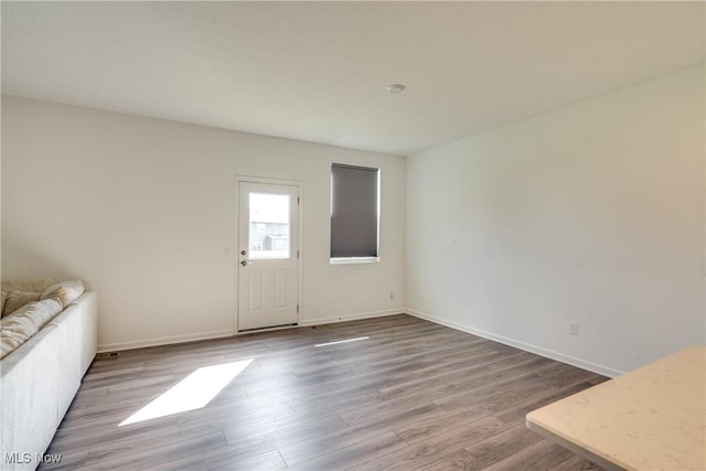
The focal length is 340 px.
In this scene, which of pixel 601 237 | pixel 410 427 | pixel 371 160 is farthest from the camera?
pixel 371 160

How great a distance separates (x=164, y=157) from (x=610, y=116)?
15.8 ft

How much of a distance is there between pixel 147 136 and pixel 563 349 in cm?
527

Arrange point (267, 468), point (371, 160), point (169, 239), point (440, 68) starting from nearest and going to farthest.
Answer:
point (267, 468) < point (440, 68) < point (169, 239) < point (371, 160)

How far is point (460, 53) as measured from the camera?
102 inches

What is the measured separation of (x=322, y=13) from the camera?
2.14 m

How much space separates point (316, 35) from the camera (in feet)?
7.79

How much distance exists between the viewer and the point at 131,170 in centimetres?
397

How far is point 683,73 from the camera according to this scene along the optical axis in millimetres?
2814

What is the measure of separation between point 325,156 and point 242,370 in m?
3.21

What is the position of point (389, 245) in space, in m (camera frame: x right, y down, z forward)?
(0.63, 0.17, 5.81)

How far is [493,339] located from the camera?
4355 mm

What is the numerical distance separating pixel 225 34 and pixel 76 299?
2663mm

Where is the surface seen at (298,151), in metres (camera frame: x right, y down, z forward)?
(-0.80, -1.23, 4.98)

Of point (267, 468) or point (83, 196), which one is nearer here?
point (267, 468)

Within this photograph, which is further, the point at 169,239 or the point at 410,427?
the point at 169,239

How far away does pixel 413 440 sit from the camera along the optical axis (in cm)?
224

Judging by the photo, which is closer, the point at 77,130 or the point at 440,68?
the point at 440,68

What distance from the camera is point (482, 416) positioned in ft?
8.34

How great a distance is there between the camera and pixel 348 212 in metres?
5.45

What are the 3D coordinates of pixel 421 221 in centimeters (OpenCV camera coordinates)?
(113, -24, 560)

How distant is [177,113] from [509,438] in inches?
173

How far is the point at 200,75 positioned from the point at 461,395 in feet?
11.6
